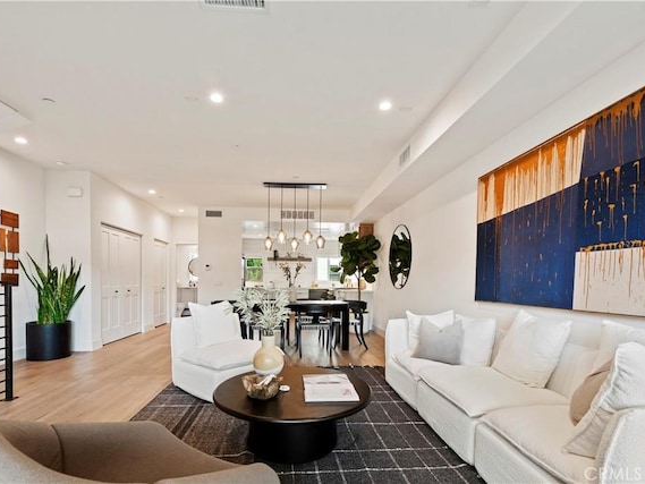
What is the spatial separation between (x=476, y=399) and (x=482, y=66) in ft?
7.49

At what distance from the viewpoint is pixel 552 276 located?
9.38 ft

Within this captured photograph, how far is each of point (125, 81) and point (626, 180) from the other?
3.66 metres

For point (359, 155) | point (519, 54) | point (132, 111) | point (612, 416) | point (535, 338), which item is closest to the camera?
point (612, 416)

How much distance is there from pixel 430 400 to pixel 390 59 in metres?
2.62

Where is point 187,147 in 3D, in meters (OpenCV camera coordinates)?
(-1.74, -1.21, 4.73)

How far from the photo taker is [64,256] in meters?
5.77

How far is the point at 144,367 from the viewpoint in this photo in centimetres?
482

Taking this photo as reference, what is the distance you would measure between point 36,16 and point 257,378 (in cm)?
274

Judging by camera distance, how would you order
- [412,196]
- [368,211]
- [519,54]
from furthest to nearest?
[368,211] > [412,196] > [519,54]

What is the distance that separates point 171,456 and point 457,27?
9.34ft

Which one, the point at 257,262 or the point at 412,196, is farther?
the point at 257,262

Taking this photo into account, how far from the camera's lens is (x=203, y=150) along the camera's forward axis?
481 cm

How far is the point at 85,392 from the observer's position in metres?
3.78

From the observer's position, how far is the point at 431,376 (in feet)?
9.70

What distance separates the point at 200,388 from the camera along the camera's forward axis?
3.55 m

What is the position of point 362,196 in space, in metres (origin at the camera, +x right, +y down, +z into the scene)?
(0.79, -0.91, 7.51)

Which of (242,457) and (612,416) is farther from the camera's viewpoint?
(242,457)

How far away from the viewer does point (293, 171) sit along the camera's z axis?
5878 millimetres

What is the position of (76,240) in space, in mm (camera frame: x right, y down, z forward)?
(-3910, -19, 5781)

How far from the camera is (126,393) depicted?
148 inches

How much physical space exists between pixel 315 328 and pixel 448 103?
400 cm
